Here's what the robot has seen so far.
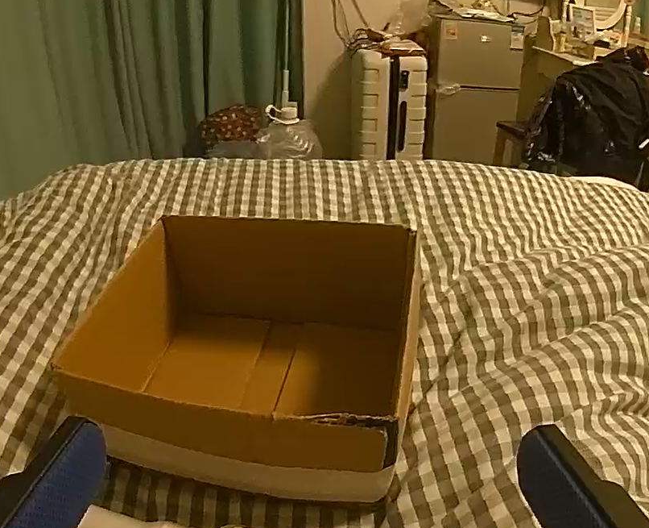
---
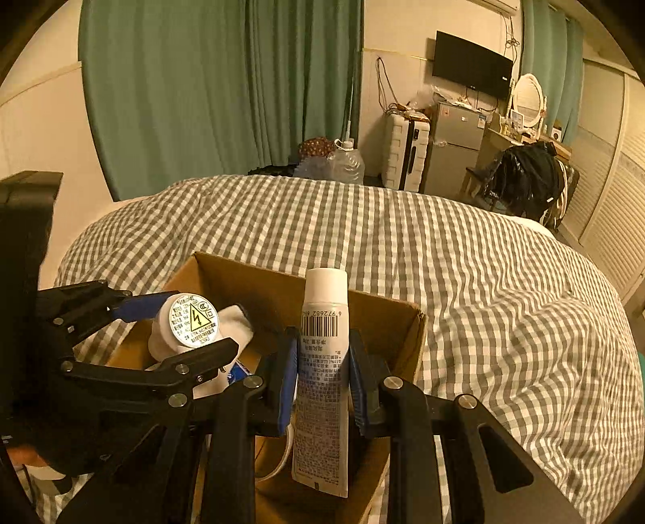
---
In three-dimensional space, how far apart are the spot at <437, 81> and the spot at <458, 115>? about 44.0 cm
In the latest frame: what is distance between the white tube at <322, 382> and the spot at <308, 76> about 222.8 cm
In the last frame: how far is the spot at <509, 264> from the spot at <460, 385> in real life about 26.3 cm
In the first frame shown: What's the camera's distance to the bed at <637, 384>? about 32.6 cm
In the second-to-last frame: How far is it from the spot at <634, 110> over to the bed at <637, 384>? about 124.2 cm
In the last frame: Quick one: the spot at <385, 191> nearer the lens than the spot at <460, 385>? no
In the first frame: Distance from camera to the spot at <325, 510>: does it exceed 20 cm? yes
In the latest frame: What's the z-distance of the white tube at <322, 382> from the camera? about 9.6 cm
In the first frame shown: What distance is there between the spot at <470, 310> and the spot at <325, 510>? about 21.8 cm
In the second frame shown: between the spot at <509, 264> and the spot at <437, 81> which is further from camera the spot at <437, 81>
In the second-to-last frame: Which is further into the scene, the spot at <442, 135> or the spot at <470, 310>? the spot at <442, 135>
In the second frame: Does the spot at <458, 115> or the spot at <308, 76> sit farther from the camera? the spot at <308, 76>
